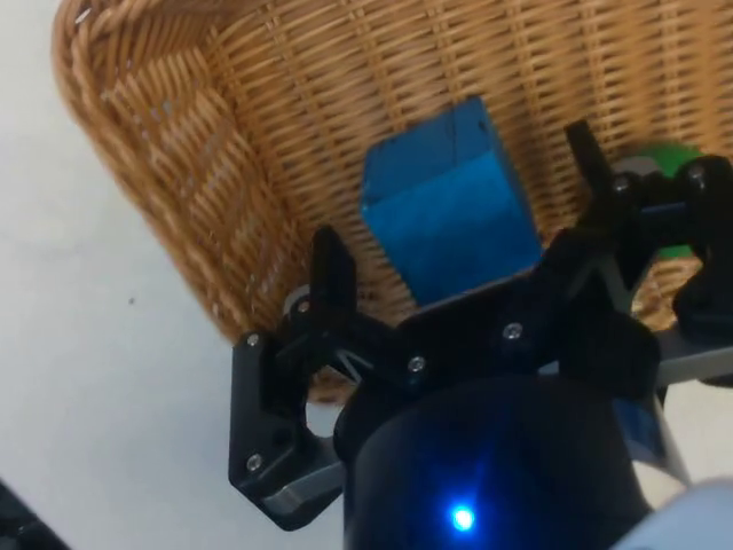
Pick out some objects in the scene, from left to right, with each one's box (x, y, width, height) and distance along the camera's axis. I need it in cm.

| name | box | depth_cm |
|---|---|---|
| brown wicker basket | [54, 0, 679, 339] | 27.7 |
| blue box | [361, 97, 181, 208] | 22.9 |
| green object | [638, 143, 64, 116] | 25.3 |

